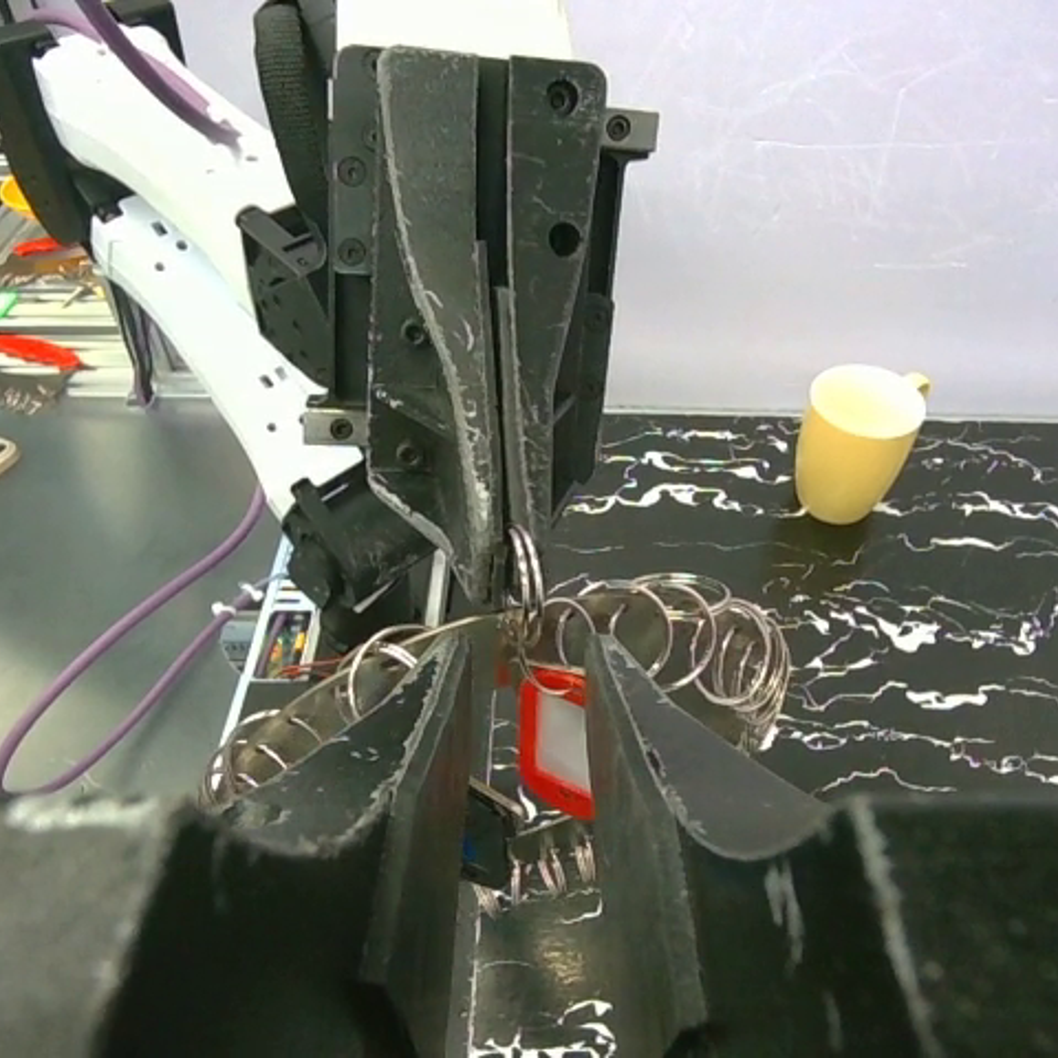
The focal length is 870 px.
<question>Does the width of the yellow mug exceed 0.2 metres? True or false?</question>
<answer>false</answer>
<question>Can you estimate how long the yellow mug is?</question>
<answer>0.120 metres, roughly.</answer>
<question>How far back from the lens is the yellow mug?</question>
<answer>It's 0.614 metres away.</answer>
